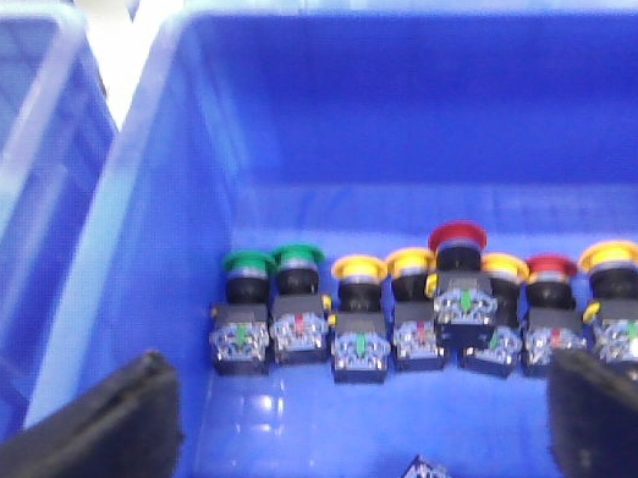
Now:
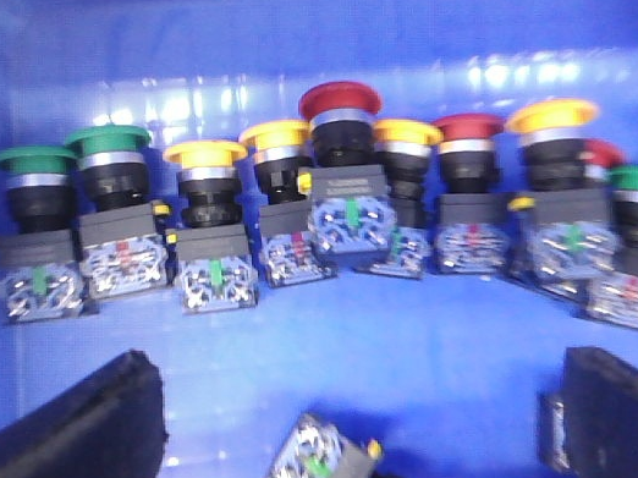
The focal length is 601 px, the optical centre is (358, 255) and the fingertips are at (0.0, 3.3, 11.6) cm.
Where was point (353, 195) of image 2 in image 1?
[467, 288]
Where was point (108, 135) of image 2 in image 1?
[297, 249]
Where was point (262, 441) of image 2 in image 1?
out of view
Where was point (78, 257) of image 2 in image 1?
[269, 323]
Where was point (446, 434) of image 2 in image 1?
out of view
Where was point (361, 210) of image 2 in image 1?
[472, 299]
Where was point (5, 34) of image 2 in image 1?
[238, 195]
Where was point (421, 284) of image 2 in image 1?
[512, 384]
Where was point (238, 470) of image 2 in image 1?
out of view
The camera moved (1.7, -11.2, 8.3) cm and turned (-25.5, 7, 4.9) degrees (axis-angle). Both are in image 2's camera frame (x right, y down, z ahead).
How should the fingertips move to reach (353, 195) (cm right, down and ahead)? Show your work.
In image 1: (467, 288)
Lens distortion: small
Corrected for the turn = (467, 288) rotated by (25.5, -7, -4.9) degrees = (388, 2)
Shift in y = 2 - 195 = -193 px
Pixels from centre = 2 - 255 = -253 px
Depth = (focal length × move down - pixels from centre × move ahead) / shift = (601 × (-11.2) - (-253) × 8.3) / (-193) = (-6731.2 - (-2099.9)) / (-193) = -4631.3 / (-193) = 24.0 cm
Right of the camera = (x - centre x) × depth / focal length = (353 - 358) × 24.0 / 601 = -0.2 cm
Down from the camera = (y - centre y) × depth / focal length = (195 - 255) × 24.0 / 601 = -2.4 cm
From the fingertips = (right, down, depth) - fingertips = (-0.2, -2.4, 24.0) - (0.0, 3.3, 11.6) = (-0.2, -5.7, 12.4) cm
If I closed now, would that point be between the fingertips? no
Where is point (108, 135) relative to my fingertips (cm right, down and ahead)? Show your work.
In image 1: (297, 249)
Lens distortion: small
Corrected for the turn = (297, 249) rotated by (25.5, -7, -4.9) degrees = (196, -33)
Shift in y = -33 - 135 = -168 px
Pixels from centre = -33 - 255 = -288 px
Depth = (focal length × move down - pixels from centre × move ahead) / shift = (601 × (-11.2) - (-288) × 8.3) / (-168) = (-6731.2 - (-2390.4)) / (-168) = -4340.8 / (-168) = 25.8 cm
Right of the camera = (x - centre x) × depth / focal length = (108 - 358) × 25.8 / 601 = -10.7 cm
Down from the camera = (y - centre y) × depth / focal length = (135 - 255) × 25.8 / 601 = -5.2 cm
From the fingertips = (right, down, depth) - fingertips = (-10.7, -5.2, 25.8) - (0.0, 3.3, 11.6) = (-10.7, -8.5, 14.2) cm
If I closed now, would that point be between the fingertips? no
